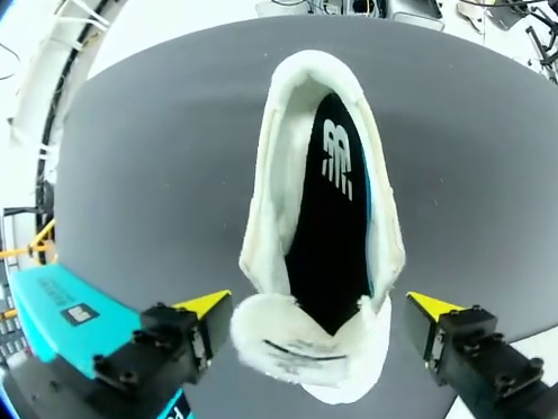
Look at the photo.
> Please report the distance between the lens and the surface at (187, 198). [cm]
25.4
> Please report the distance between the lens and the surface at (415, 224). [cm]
19.8
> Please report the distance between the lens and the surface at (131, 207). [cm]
27.8
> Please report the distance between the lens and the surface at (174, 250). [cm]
25.9
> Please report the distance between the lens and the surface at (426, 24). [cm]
56.6
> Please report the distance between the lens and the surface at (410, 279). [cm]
20.0
